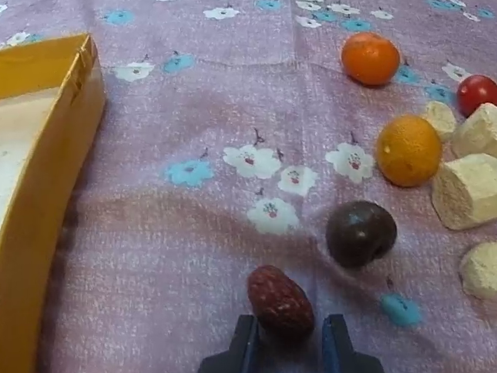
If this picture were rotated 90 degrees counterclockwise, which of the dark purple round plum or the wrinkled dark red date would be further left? The dark purple round plum.
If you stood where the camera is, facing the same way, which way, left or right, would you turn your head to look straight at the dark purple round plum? Right.
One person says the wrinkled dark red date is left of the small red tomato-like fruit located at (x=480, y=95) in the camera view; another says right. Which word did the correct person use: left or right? Left.
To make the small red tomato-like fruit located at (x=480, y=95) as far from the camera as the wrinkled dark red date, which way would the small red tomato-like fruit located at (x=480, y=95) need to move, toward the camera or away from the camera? Toward the camera.
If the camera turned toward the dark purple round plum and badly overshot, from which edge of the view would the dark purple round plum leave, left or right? Left.
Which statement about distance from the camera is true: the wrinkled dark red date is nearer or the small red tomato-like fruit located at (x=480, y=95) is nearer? The wrinkled dark red date is nearer.
